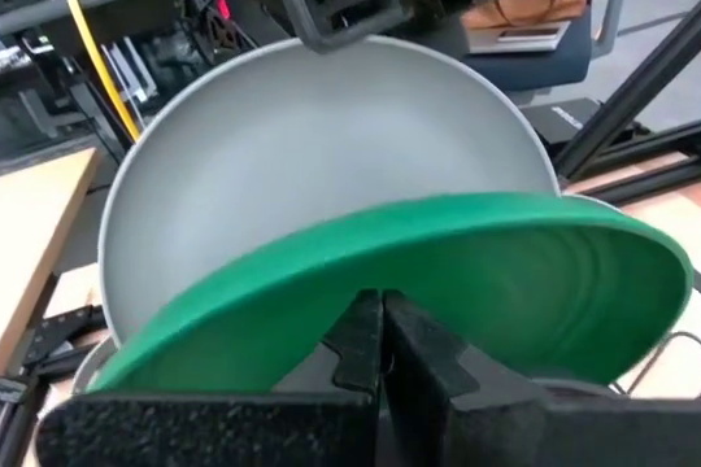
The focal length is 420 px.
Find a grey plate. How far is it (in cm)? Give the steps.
Location: (305, 136)
Edges: (102, 226), (496, 90)
Apparent size = sqrt((496 - 102)**2 + (226 - 90)**2) = 417 px
Physical size ~ 20.7 cm
Depth = focal length * physical size / apparent size = 420 * 20.7 / 417 = 20.8 cm
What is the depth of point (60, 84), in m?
0.619
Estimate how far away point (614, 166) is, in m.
0.455
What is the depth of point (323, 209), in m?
0.233
